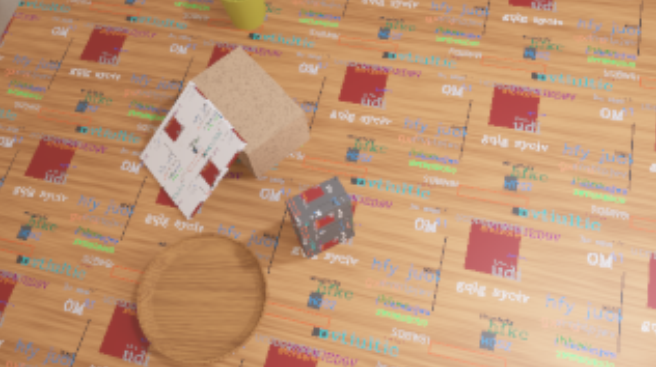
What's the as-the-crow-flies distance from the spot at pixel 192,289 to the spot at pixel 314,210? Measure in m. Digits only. 0.198
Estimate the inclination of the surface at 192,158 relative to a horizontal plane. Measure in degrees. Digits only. 35
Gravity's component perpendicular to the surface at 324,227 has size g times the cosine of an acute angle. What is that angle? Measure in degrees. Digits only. 90
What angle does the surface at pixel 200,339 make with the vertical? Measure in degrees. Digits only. 90
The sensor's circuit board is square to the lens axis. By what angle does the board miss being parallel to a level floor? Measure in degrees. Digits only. 26
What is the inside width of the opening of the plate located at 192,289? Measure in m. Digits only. 0.155
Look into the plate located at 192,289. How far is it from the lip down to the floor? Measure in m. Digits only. 0.011
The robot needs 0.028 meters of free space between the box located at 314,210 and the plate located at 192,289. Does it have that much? Yes
